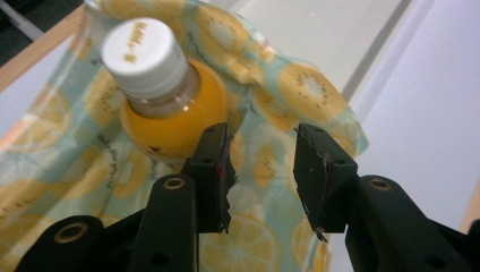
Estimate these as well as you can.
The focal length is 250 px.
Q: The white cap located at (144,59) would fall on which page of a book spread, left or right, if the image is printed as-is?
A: left
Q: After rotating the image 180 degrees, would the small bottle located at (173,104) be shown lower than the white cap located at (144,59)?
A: no
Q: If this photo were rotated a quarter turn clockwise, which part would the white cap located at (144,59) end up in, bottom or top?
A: top
